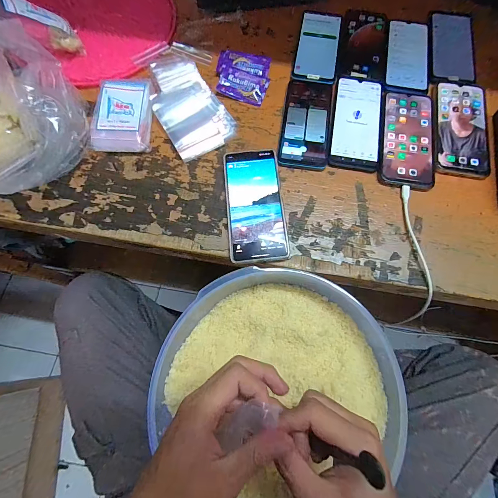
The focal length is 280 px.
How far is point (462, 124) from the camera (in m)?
0.436
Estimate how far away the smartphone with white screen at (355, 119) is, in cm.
44.6
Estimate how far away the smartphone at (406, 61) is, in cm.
48.8
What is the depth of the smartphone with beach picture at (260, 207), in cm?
39.8
